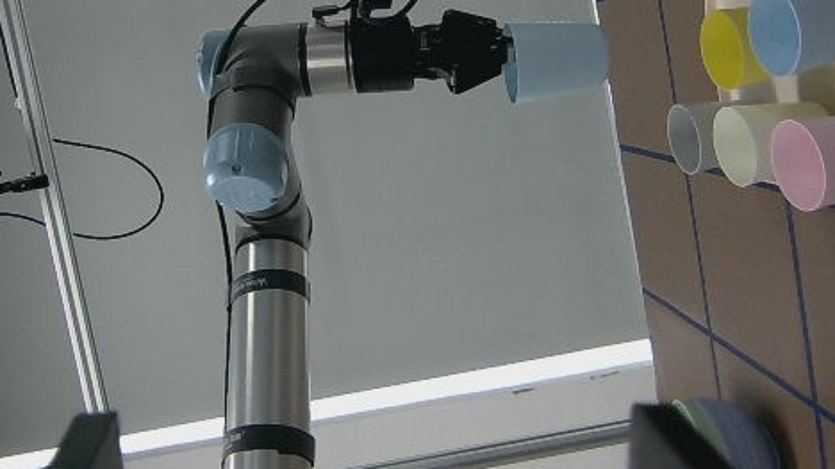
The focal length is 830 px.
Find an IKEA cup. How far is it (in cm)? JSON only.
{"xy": [823, 156], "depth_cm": 63.9}
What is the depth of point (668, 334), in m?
1.268
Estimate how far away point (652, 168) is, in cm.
120.4
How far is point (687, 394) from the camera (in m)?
1.231
